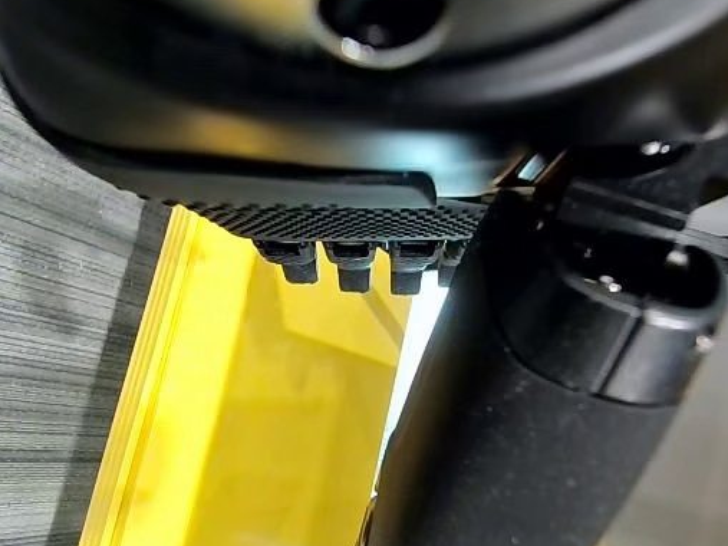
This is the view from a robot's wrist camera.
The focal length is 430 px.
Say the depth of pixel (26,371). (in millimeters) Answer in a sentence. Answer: The camera is 536 millimeters from pixel (26,371).
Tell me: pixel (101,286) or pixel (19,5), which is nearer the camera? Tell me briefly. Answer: Pixel (19,5), by the look of it.
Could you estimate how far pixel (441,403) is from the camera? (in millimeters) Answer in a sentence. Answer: It's about 62 millimeters away.
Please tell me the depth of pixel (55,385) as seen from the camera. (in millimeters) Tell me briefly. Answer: 557 millimeters, roughly.
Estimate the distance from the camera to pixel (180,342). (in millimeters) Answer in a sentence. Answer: It's 469 millimeters away.
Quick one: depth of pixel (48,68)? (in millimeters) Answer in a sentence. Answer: The camera is 50 millimeters from pixel (48,68).
